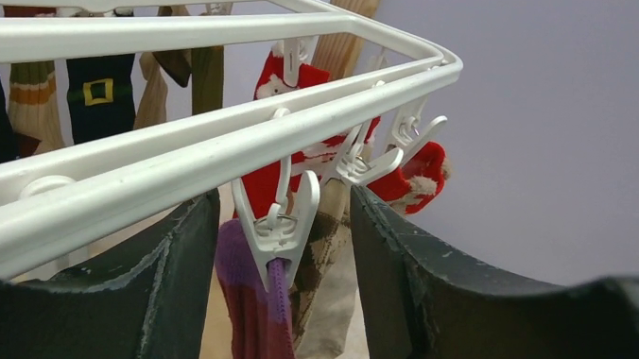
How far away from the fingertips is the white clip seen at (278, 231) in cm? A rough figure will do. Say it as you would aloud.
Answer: five centimetres
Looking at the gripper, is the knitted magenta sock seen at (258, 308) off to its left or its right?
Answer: left
